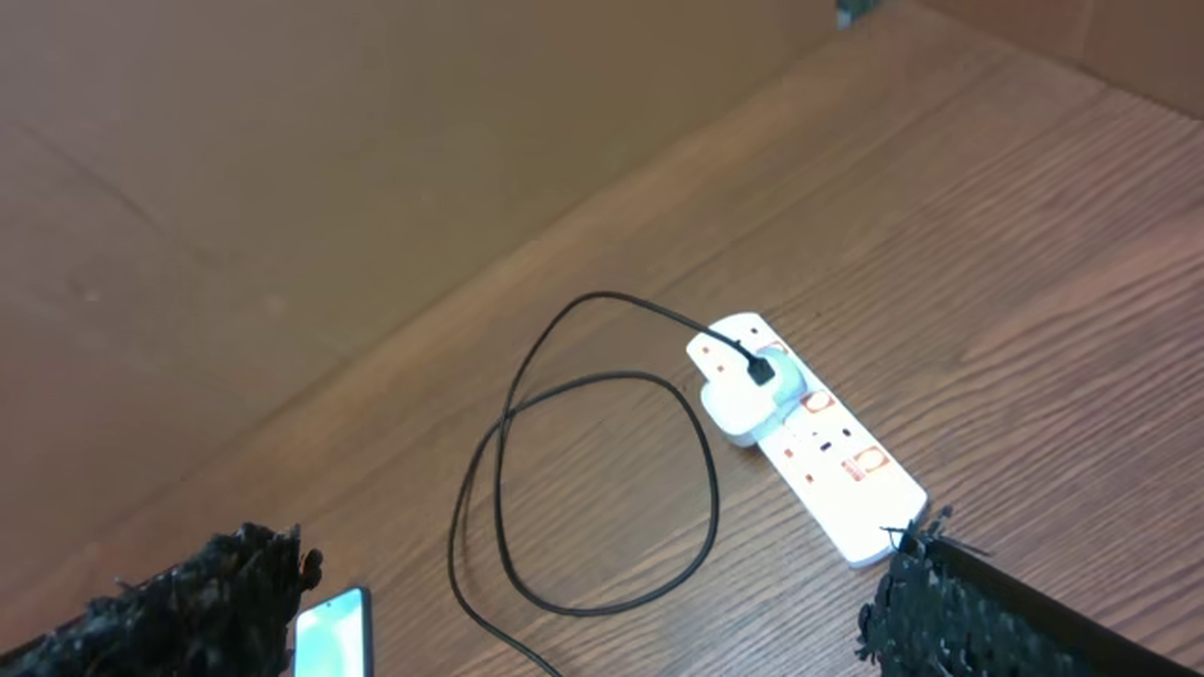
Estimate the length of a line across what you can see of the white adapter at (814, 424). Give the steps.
True span ≈ 6.5 cm
Edges: (773, 463), (839, 401)
Apparent span = sqrt((839 - 773)^2 + (463 - 401)^2) = 91 px
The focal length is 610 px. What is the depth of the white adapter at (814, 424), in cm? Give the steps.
Depth = focal length * true span / apparent span = 610 * 6.5 / 91 = 43.6 cm
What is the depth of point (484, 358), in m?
0.627
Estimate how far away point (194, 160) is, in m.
0.509
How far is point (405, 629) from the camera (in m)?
0.502
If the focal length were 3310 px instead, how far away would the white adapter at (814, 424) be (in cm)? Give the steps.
Depth = focal length * true span / apparent span = 3310 * 6.5 / 91 = 236.4 cm
